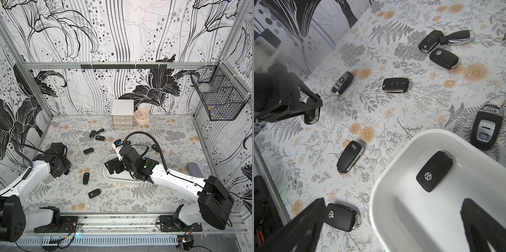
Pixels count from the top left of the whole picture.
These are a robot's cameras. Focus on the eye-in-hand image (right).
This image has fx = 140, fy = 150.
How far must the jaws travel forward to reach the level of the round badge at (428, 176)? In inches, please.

That'd be 4.3 in.

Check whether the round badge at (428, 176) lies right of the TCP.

yep

